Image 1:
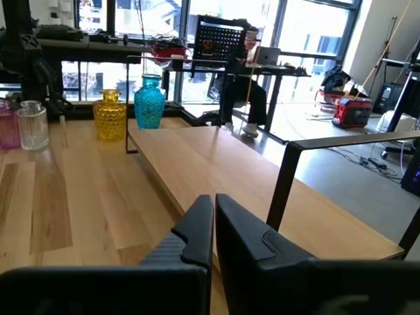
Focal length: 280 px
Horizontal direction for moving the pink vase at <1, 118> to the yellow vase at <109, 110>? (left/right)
Right.
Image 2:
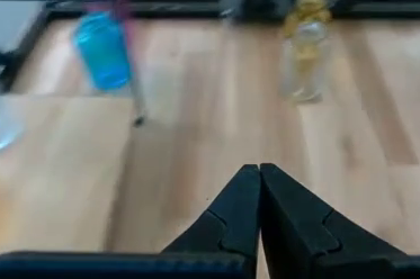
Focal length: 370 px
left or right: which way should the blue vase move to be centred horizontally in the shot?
Right.
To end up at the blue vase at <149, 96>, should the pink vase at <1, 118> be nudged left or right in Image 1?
Right.
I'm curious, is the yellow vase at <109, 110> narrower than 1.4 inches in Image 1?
No.
